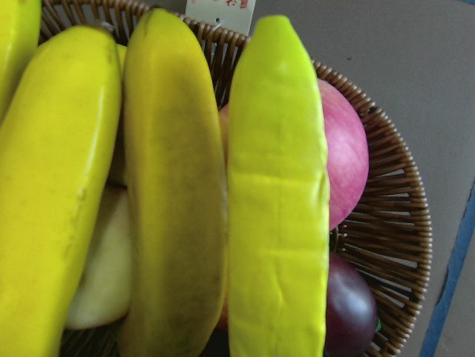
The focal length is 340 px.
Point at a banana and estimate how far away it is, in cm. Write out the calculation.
Pixel: (278, 209)
Edges: (228, 186), (329, 186)
Size in the image = 329 - 228 = 101 px
Physical size ≈ 3.1 cm
Depth = focal length × physical size / size in the image = 340 × 3.1 / 101 = 10.4 cm
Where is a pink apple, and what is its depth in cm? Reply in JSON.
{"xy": [343, 159], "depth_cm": 14.6}
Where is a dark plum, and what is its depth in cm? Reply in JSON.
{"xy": [349, 313], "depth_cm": 17.6}
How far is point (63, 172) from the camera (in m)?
0.120
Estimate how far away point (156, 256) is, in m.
0.134
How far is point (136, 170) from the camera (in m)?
0.135
